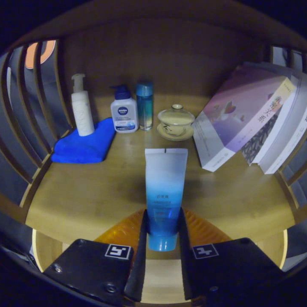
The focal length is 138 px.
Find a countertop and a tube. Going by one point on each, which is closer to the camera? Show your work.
Countertop: pixel (80, 200), depth ~ 18.3 cm
Tube: pixel (165, 188), depth ~ 11.2 cm
Depths: 11.2 < 18.3
Closer: tube
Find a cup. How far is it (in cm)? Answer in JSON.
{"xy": [175, 122], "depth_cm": 27.2}
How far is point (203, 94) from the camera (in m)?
0.30
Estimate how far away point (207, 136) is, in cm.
26.4
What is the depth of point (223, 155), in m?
0.22
